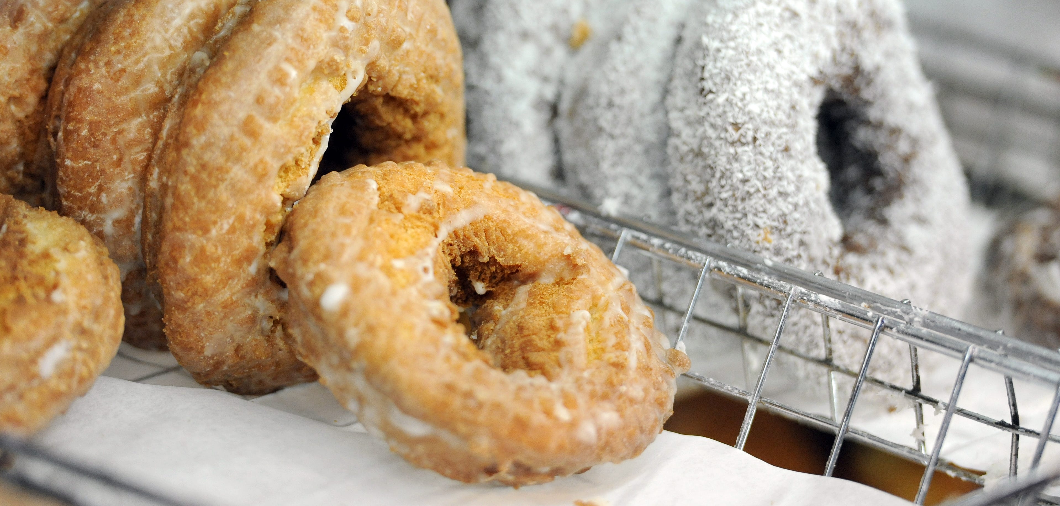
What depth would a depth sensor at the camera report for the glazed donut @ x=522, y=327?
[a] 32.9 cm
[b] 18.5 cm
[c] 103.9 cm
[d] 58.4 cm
b
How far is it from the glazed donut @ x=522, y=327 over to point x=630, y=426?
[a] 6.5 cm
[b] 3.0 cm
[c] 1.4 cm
b
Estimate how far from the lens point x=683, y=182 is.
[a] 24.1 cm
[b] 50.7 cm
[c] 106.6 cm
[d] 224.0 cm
a
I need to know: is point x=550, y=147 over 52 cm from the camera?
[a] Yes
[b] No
b
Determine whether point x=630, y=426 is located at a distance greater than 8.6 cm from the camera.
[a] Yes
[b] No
a
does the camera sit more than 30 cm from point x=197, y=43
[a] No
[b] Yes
a
